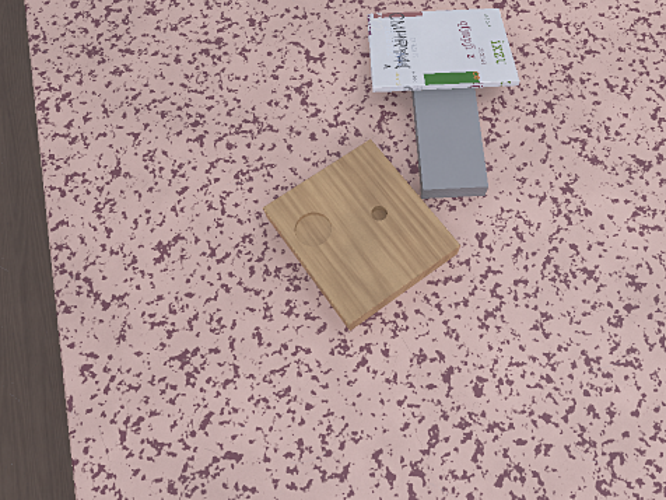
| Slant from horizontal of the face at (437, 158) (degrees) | 0 degrees |
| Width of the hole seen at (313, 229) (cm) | 2.3 cm |
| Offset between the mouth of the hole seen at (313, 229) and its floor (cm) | 0.4 cm |
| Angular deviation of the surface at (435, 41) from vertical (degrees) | 77 degrees |
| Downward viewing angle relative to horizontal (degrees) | 69 degrees |
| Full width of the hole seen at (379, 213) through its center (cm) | 1.0 cm |
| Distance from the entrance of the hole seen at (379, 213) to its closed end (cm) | 0.6 cm |
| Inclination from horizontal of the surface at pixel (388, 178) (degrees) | 0 degrees |
